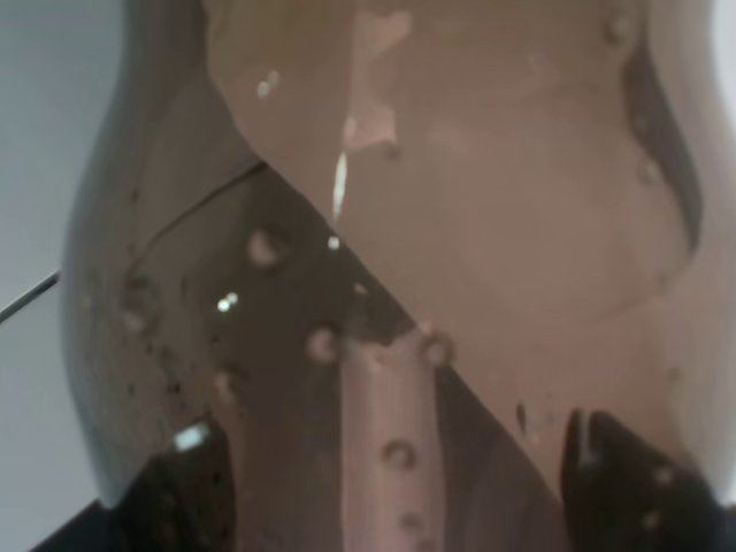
The range from the camera to the spot at pixel x=29, y=222 is 44.8 centimeters.
Relative to the camera, the spot at pixel x=47, y=420 sits at a depth of 43.6 centimeters.
The spot at pixel x=50, y=37 appears at a camera distance of 46.7 centimeters.
Looking through the camera, the spot at pixel x=50, y=507 is about 42.7 centimeters away.
